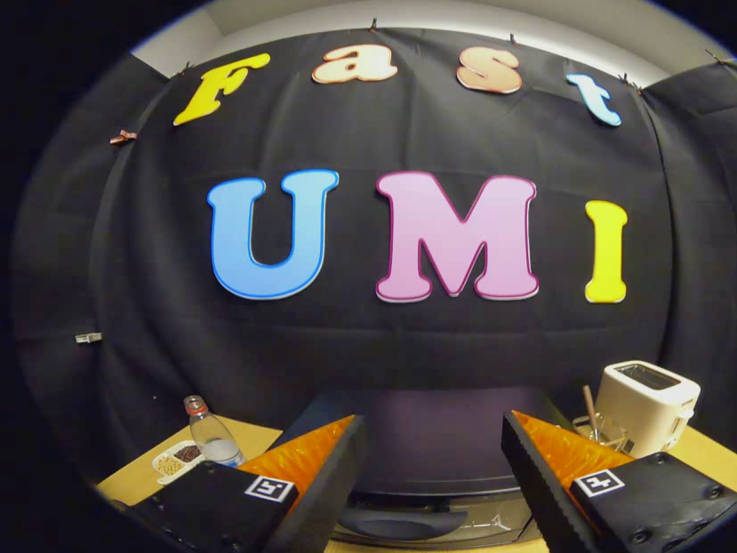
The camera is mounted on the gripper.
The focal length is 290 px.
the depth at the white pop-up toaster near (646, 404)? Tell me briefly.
That's 253 mm.
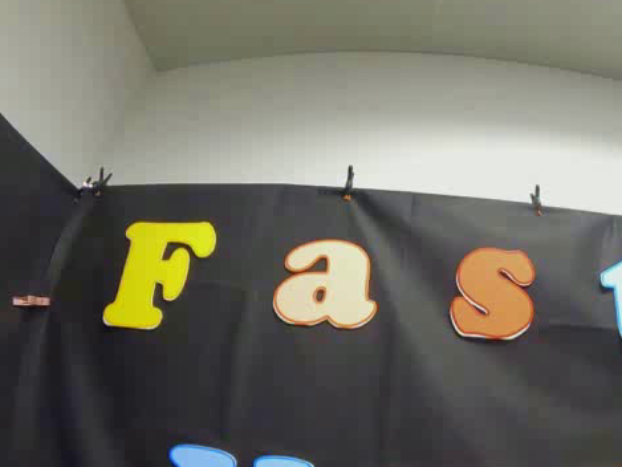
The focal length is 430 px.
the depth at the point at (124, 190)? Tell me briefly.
That's 1174 mm.
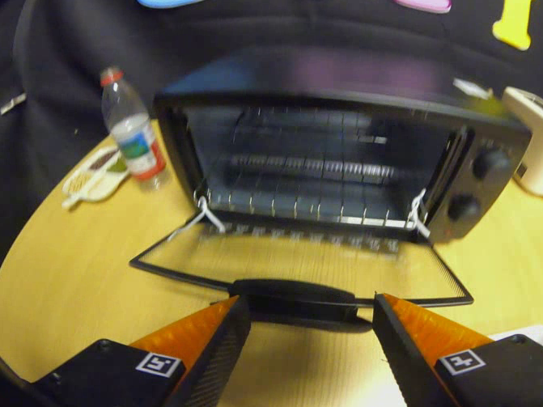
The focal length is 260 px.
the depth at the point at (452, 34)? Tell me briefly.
That's 373 mm.
